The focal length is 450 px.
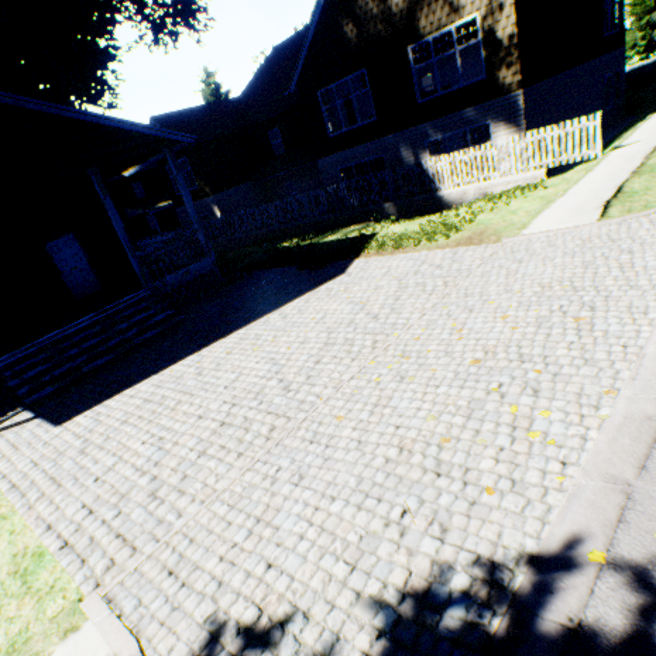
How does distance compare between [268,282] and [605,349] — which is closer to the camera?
[605,349]

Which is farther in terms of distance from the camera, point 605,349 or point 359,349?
point 359,349

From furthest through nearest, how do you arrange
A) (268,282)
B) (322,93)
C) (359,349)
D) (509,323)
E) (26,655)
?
(322,93), (268,282), (359,349), (509,323), (26,655)

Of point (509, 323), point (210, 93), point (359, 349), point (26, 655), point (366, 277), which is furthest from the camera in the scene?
point (210, 93)

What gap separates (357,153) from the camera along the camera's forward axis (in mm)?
23299

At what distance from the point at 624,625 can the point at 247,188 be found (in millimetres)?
34072

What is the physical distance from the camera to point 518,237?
1022 cm

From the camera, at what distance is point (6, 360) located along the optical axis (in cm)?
1038

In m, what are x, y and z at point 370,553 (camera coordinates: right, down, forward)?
(0.34, 1.86, 3.57)

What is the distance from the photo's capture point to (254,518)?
171 inches

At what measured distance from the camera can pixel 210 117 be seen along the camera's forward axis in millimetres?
32804

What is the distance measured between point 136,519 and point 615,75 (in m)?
32.3

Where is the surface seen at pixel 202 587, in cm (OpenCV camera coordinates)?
(-111, 228, 367)

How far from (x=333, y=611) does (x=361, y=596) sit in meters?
0.24

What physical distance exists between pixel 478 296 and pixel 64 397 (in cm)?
898

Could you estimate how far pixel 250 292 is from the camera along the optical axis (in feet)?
44.1

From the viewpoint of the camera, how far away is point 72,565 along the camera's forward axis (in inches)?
175

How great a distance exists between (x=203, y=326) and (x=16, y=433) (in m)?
4.88

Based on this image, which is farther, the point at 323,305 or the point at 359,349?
the point at 323,305

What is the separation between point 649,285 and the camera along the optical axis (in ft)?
21.7

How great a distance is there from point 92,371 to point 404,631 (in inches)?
397

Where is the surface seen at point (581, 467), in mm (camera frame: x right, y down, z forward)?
(2134, 1199, 3911)

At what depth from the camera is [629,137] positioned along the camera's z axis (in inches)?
653
